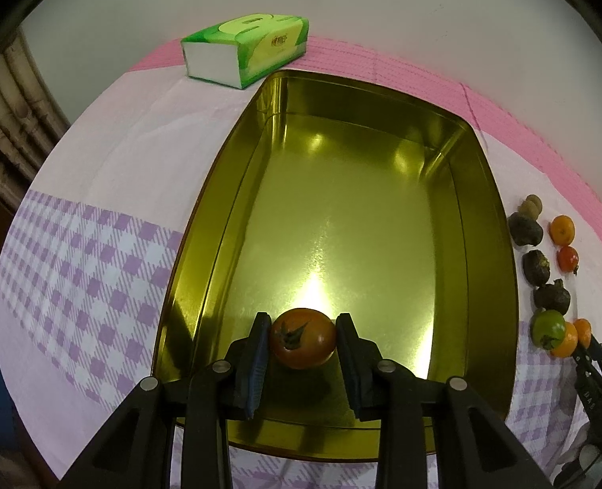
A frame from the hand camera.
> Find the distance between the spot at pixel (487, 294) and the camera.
Roughly 4.9 inches from the viewpoint.
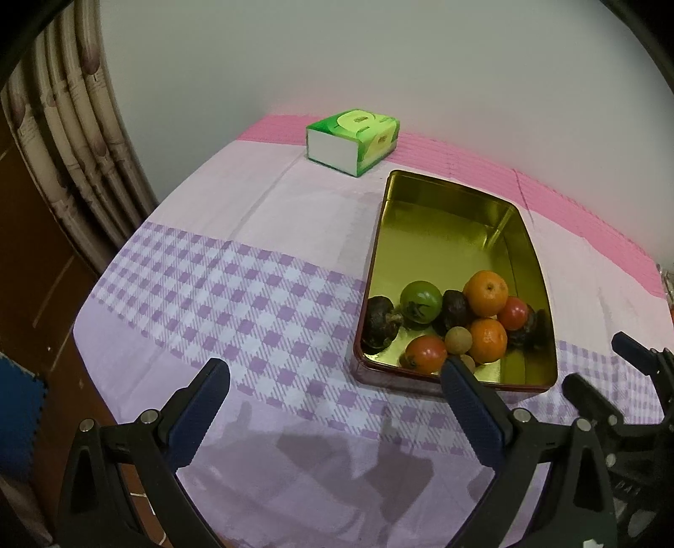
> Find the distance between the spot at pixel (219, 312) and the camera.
Roughly 9.0 inches from the viewpoint.
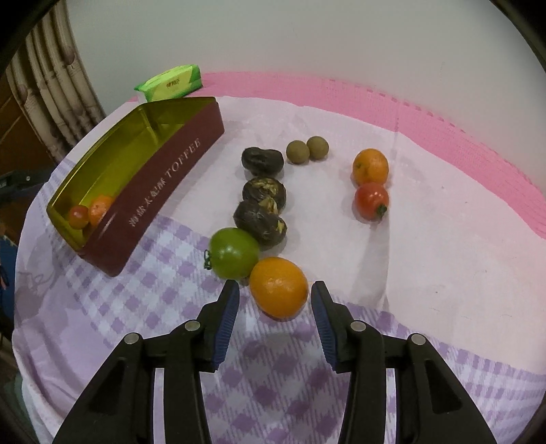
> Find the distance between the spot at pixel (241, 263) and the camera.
Roughly 5.1 inches from the viewpoint.
